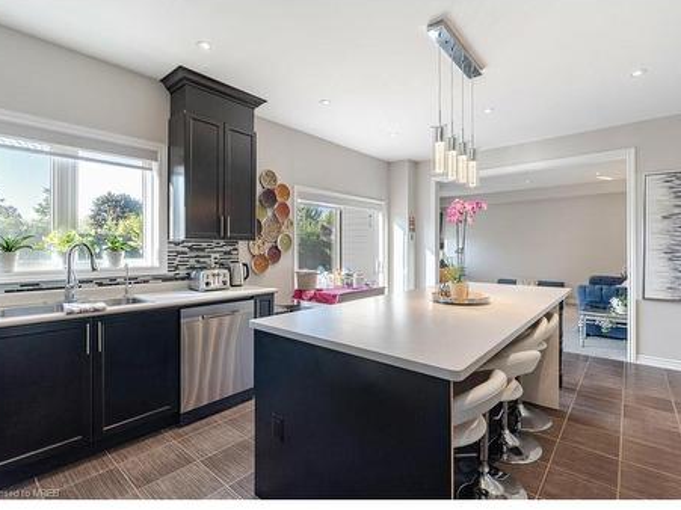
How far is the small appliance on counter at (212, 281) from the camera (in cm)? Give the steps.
Opposite edges: (189, 280), (230, 278)
Physical size ≈ 35.0 cm
Apparent size = √((230 - 189)² + (280 - 278)²) = 41 px
Focal length ≈ 360 px
Depth = focal length × physical size / apparent size = 360 × 35.0 / 41 = 307.3 cm
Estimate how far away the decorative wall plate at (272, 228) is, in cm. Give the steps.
Opposite edges: (271, 214), (271, 242)
Physical size ≈ 30.3 cm
Apparent size = 242 - 214 = 28 px
Depth = focal length × physical size / apparent size = 360 × 30.3 / 28 = 389.6 cm
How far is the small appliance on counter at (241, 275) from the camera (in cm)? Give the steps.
Opposite edges: (239, 262), (239, 286)
Physical size ≈ 22.9 cm
Apparent size = 286 - 262 = 24 px
Depth = focal length × physical size / apparent size = 360 × 22.9 / 24 = 343.5 cm
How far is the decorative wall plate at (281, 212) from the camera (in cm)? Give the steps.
Opposite edges: (282, 201), (282, 223)
Physical size ≈ 24.1 cm
Apparent size = 223 - 201 = 22 px
Depth = focal length × physical size / apparent size = 360 × 24.1 / 22 = 394.4 cm
